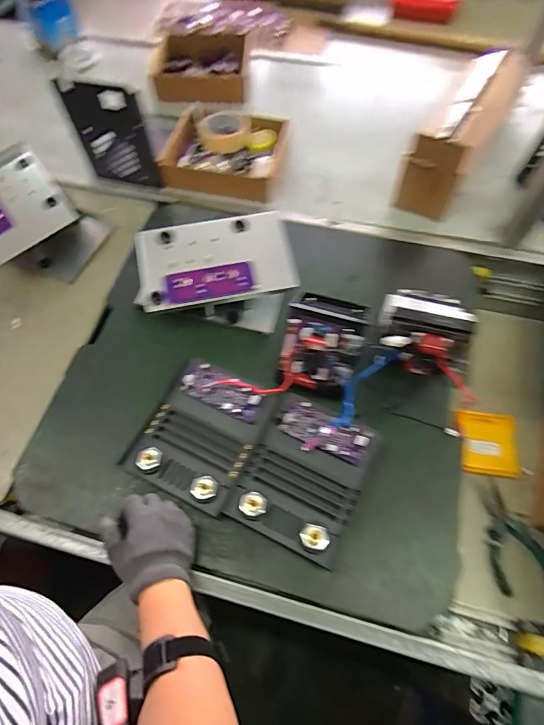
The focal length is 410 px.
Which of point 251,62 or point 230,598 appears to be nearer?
point 230,598

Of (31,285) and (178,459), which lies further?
(31,285)

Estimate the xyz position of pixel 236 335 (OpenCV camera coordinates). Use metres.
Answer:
(-0.057, -0.041, 0.648)

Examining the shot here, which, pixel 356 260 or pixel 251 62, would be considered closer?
pixel 356 260

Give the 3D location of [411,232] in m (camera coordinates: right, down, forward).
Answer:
(0.250, -0.231, 0.763)

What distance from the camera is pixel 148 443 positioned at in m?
0.550

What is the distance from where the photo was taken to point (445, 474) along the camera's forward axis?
0.553 m

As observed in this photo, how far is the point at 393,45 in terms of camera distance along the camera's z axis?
1.281 metres

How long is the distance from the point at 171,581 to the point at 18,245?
60.0cm

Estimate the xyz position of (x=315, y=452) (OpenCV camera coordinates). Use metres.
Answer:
(0.058, 0.122, 0.543)

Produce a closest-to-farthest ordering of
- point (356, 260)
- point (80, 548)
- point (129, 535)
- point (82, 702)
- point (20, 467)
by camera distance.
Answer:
point (82, 702), point (129, 535), point (80, 548), point (20, 467), point (356, 260)

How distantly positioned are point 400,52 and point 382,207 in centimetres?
80.1

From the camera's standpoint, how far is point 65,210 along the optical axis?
731 mm

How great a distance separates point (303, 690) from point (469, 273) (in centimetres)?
102.3

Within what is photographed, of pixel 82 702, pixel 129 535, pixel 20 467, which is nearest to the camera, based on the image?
pixel 82 702

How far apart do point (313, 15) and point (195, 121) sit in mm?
815

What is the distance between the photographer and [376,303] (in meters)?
0.685

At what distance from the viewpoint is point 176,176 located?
0.817 m

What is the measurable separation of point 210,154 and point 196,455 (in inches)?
23.76

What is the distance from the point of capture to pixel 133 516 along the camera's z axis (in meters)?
0.464

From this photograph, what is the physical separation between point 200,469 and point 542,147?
32.84 inches

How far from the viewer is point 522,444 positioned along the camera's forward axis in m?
0.671

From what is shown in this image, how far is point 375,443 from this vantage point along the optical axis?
54.3 centimetres
